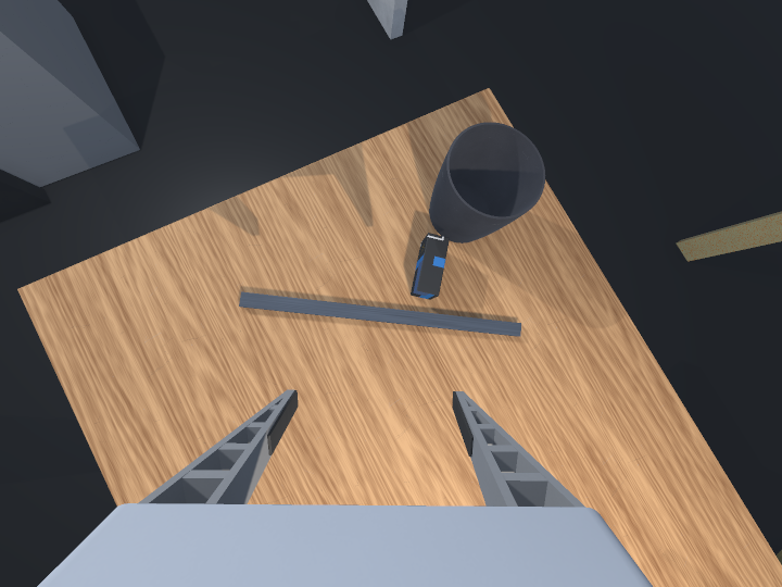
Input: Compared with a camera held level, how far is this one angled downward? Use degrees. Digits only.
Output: 80
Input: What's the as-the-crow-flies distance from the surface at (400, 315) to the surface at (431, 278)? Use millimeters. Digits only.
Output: 49
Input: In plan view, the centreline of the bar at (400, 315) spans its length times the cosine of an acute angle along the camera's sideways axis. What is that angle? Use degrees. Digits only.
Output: 6
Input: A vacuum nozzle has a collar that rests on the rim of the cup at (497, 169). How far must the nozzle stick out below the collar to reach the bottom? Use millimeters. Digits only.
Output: 82
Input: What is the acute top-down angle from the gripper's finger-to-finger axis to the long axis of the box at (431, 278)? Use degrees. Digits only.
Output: 78
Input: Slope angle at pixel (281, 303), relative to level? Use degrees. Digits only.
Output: 0
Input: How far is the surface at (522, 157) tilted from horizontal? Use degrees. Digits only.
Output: 88
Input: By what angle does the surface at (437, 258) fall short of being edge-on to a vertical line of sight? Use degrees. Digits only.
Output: 90
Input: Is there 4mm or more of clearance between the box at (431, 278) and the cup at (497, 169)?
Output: yep
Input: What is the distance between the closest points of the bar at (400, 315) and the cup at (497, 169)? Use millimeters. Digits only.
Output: 78
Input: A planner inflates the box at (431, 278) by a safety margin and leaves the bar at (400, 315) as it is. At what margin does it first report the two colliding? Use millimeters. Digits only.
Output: 14
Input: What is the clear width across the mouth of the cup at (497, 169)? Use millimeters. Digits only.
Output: 81
